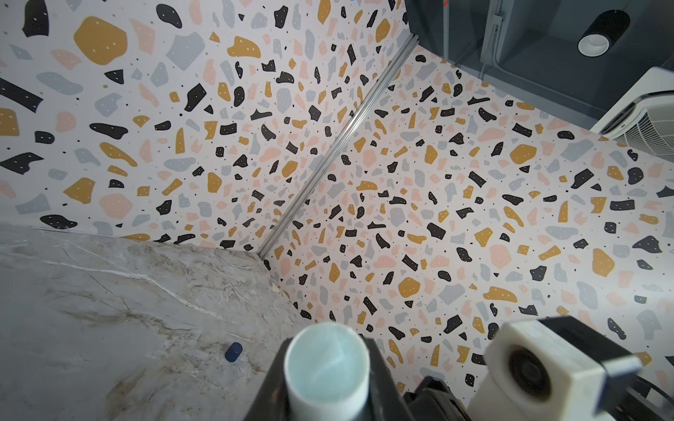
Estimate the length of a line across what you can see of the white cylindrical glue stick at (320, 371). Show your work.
Real size ≈ 2.5 cm
Edges: (284, 371), (369, 371)
Size in the image = 369 - 284 = 85 px
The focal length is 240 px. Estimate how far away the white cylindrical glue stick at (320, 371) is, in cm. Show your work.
Distance from the camera = focal length * real size / size in the image = 240 * 2.5 / 85 = 7.1 cm
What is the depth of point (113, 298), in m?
0.416
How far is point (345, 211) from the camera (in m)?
0.863
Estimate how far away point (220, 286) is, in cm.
62.9
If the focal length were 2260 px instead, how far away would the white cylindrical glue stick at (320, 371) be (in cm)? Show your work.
Distance from the camera = focal length * real size / size in the image = 2260 * 2.5 / 85 = 66.5 cm
